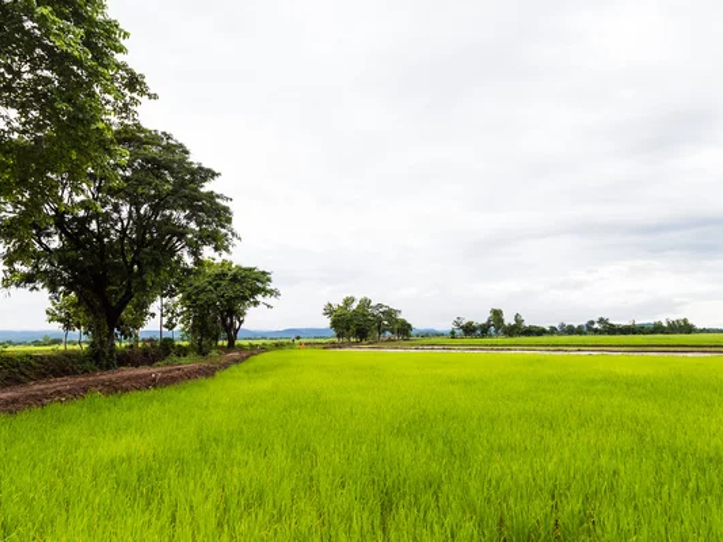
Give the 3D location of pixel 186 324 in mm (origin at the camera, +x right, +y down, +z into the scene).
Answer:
(-16968, 5189, 35266)

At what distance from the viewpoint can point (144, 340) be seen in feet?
125

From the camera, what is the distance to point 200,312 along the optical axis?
30.8m

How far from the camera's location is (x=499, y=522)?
2351 millimetres

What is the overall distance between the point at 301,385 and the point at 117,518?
7.63 meters

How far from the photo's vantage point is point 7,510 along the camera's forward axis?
2.48m

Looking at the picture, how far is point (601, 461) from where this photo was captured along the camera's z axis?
3.32m

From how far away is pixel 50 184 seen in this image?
36.7ft

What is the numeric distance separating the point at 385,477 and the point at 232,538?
1388mm

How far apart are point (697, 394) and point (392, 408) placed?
6470mm

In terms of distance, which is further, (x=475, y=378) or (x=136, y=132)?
(x=136, y=132)

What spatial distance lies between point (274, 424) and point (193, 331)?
110 feet

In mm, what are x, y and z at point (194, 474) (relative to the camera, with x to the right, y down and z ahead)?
(-1452, 1773, 3164)

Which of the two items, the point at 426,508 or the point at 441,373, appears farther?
the point at 441,373

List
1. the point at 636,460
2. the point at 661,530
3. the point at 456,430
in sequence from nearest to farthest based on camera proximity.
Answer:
the point at 661,530 → the point at 636,460 → the point at 456,430

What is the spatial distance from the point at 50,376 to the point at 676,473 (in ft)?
76.9

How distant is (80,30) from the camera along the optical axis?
25.8 ft

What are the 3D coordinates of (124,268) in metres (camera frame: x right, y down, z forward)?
(-13.01, -0.11, 19.92)

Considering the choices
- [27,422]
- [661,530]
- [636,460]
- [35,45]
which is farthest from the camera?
[35,45]

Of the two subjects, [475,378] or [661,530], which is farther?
[475,378]

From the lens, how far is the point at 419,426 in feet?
16.1

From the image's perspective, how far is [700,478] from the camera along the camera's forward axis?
300 cm

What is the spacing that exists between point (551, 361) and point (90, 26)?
831 inches
